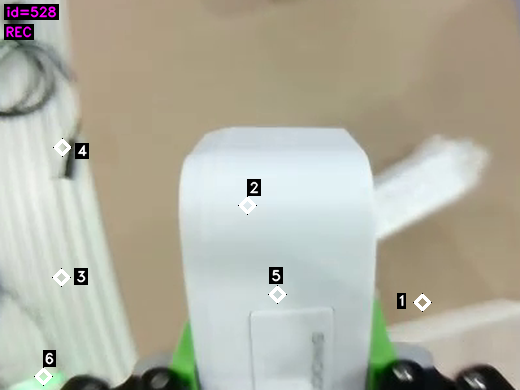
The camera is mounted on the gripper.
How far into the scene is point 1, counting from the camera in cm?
around 56.8cm
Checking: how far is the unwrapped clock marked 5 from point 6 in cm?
around 75.9cm
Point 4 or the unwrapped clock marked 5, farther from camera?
point 4
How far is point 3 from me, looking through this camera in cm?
around 71.5cm
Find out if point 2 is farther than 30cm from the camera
no
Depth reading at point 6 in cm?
around 71.3cm
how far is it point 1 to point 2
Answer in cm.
around 51.8cm
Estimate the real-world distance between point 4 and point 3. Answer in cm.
around 20.8cm
